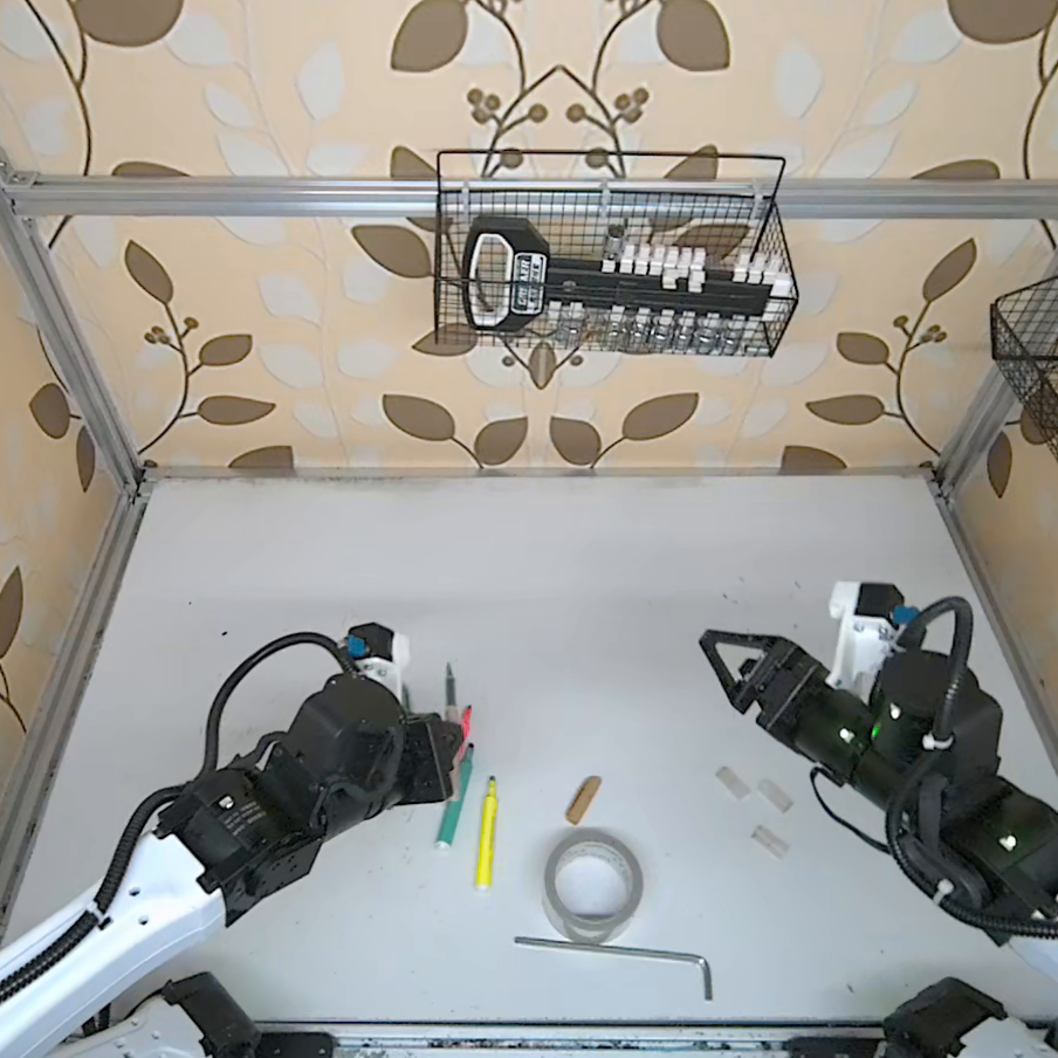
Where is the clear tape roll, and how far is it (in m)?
(595, 884), 0.863 m
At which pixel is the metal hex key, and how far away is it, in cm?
(623, 950), 82.3 cm
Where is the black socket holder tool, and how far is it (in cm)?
(512, 281), 85.3 cm
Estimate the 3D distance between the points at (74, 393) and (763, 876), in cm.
101.8
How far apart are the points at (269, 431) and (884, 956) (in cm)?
96.3
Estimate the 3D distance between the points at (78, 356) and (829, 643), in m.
0.951
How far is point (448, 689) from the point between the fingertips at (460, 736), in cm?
4.4
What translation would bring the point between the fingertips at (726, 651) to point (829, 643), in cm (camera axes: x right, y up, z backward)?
5.5, 1.5, 8.3
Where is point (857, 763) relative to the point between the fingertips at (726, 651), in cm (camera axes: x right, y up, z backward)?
5.5, -6.5, 13.3
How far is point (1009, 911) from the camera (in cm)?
51.0
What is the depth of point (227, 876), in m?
0.510
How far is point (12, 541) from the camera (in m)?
0.990
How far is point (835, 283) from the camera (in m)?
1.032
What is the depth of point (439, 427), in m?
1.197
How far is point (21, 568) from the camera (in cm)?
100.6
